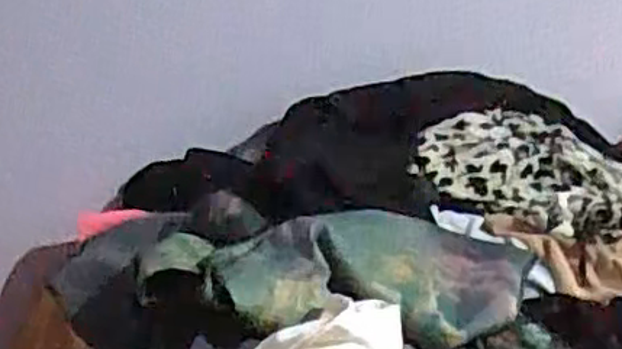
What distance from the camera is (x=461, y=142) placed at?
1100mm

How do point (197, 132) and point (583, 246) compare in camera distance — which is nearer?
point (583, 246)

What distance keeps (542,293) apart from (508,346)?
114 millimetres

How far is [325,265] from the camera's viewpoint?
0.786 m

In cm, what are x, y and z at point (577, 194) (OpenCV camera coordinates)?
(28.5, 2.1, 97.7)

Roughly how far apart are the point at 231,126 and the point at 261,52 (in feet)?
0.559

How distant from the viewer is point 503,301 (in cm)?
77.3

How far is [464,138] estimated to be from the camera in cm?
110.8

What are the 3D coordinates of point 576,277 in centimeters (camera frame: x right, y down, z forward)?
(25.6, 9.9, 88.7)

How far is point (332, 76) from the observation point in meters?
1.139

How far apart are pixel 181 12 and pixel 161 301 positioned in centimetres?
42.0

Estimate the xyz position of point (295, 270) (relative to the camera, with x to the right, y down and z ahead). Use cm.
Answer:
(-1.3, 7.7, 73.1)

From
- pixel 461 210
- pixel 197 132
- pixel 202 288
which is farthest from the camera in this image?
pixel 197 132

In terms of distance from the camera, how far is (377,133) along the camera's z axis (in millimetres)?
1131

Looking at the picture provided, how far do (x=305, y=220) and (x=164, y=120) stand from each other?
467mm

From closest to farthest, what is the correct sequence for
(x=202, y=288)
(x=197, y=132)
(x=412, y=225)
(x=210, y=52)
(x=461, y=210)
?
(x=202, y=288) < (x=412, y=225) < (x=461, y=210) < (x=210, y=52) < (x=197, y=132)

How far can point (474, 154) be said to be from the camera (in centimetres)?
107.3

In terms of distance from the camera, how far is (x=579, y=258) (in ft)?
2.983

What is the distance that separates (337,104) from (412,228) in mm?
270

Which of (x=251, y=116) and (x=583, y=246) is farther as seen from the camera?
(x=251, y=116)

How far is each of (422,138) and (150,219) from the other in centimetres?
34.5

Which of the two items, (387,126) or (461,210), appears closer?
(461,210)

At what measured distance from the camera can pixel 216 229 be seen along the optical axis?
0.920 metres
